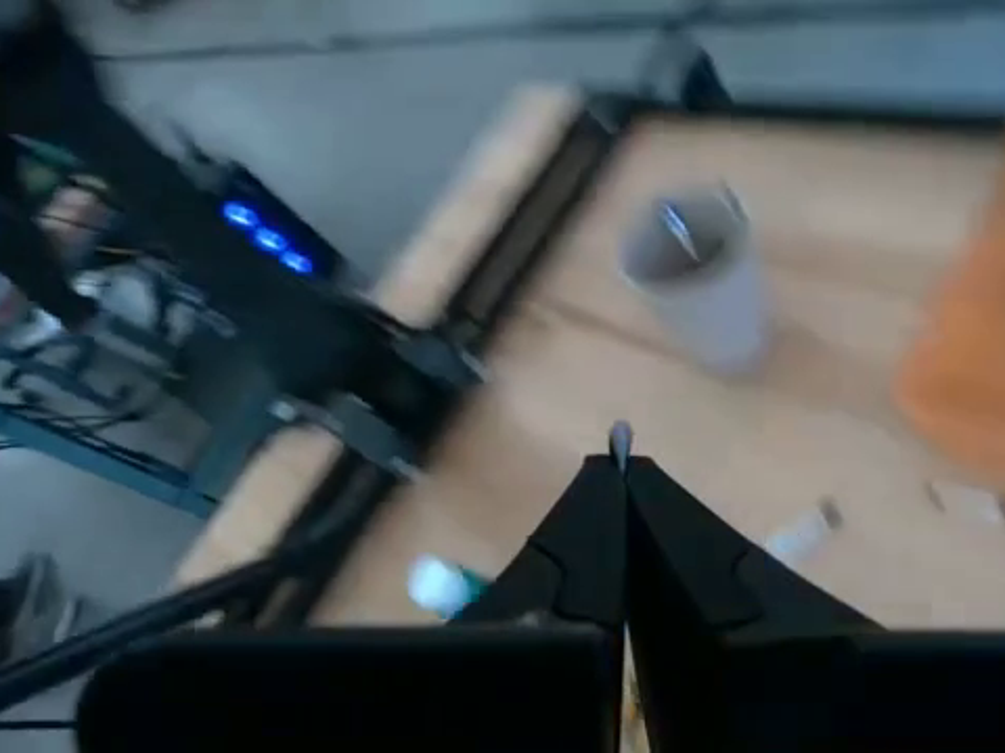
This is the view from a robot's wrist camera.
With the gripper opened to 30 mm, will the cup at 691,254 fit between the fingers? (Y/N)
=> N.
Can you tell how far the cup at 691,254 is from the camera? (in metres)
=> 0.460
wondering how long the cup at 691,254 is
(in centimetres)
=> 12.1
